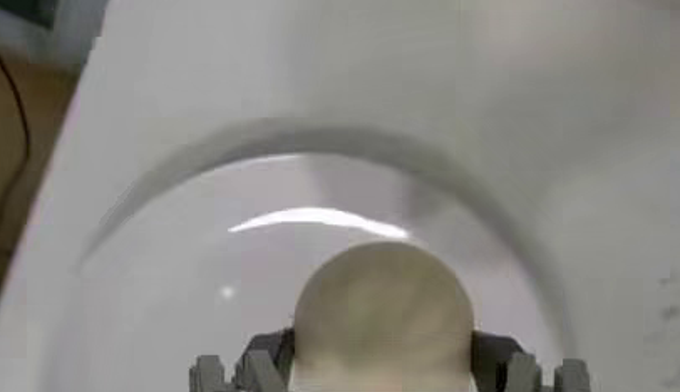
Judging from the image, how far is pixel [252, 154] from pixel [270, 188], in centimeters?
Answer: Roughly 3.3 cm.
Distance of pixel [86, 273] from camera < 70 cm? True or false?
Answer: True
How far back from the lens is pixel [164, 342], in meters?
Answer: Depth: 0.343 m.
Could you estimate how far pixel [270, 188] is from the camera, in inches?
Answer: Its depth is about 12.9 in.
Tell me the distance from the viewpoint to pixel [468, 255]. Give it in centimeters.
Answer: Around 33.0 cm.
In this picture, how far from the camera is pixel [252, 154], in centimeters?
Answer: Its depth is about 34.8 cm.
